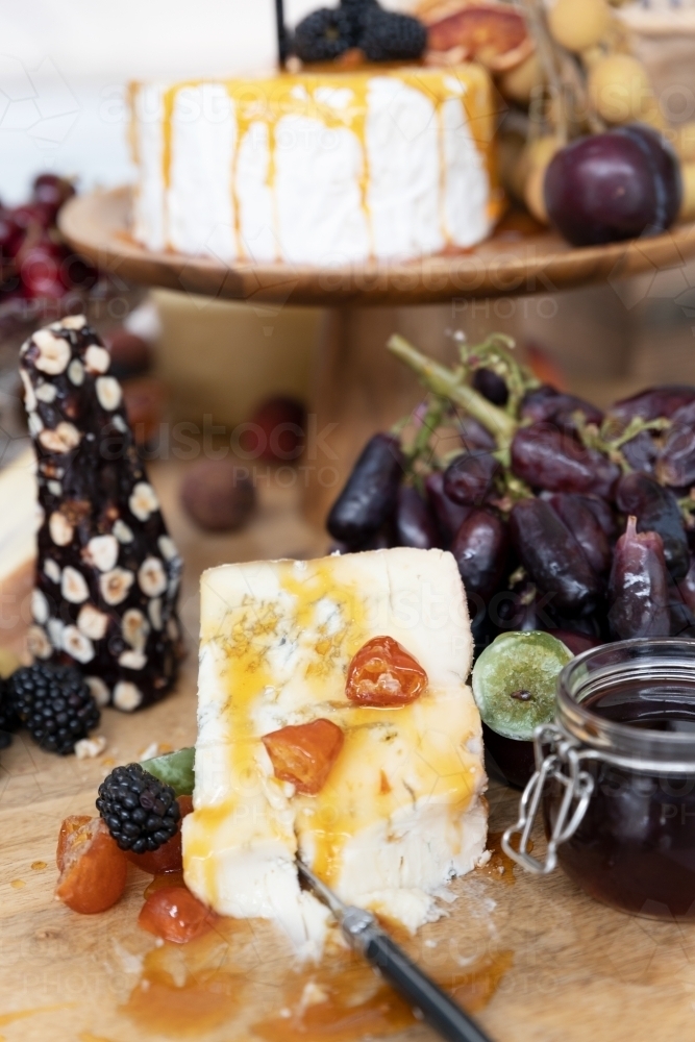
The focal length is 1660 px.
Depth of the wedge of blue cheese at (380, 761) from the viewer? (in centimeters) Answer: Somewhere near 44.7 cm.
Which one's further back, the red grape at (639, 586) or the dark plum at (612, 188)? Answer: The dark plum.
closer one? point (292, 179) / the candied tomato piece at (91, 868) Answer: Closer: the candied tomato piece at (91, 868)
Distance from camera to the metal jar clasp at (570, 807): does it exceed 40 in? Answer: no
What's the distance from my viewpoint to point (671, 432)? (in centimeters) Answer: Point (671, 432) sits about 52.9 cm away.
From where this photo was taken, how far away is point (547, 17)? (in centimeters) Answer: 63.5 cm from the camera.
